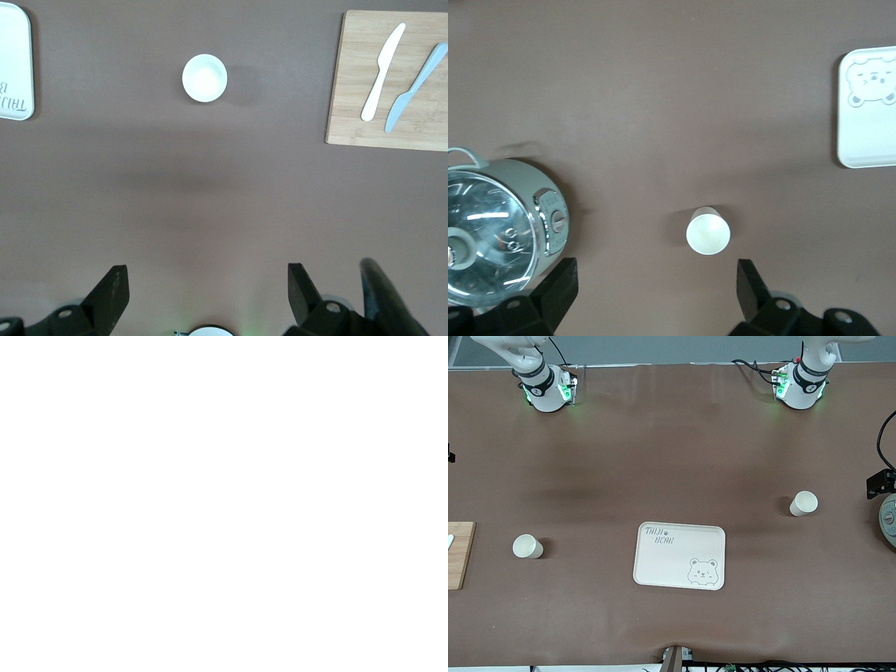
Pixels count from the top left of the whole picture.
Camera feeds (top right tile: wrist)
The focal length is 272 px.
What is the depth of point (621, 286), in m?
0.596
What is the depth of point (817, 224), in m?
0.556
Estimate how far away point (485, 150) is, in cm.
56.0
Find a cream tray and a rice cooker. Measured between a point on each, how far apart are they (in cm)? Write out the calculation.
Cream tray: pixel (869, 105), depth: about 51.3 cm
Rice cooker: pixel (497, 231), depth: about 49.6 cm
Offset in the image plane: about 73.7 cm
Depth offset = 51.3 - 49.6 = 1.7 cm
Distance = sqrt(offset in the image plane^2 + depth offset^2) = sqrt(73.7^2 + 1.7^2) = 73.7 cm
